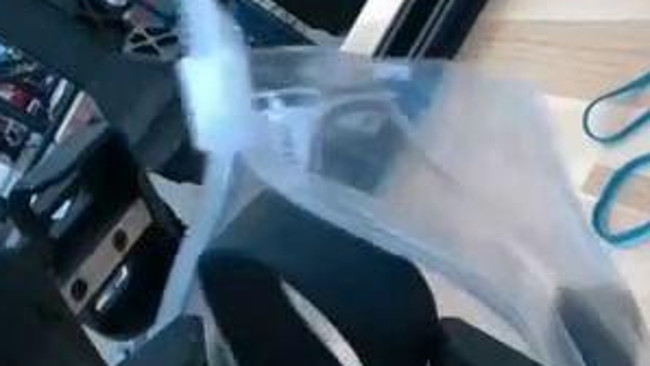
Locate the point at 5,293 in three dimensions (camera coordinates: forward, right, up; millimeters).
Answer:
(141, -67, -23)

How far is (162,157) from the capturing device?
0.405m

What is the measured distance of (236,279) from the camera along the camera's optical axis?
0.335 ft

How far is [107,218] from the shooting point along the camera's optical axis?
19.4 cm

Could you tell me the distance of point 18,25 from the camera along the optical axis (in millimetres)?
382

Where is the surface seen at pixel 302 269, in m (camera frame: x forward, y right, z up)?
(0.102, -0.003, -0.012)

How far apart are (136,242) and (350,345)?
12.2 centimetres

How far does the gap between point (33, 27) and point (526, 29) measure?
28.0 cm

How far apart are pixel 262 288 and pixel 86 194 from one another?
0.352 feet

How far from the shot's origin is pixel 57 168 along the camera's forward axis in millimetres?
178

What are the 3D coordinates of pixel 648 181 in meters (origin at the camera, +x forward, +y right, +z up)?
(0.299, 0.131, 0.000)

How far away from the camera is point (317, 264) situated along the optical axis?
0.102 meters

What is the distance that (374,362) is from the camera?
0.099m

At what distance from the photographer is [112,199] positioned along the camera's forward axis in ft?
0.649

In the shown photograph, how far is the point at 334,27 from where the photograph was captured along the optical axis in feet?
7.243
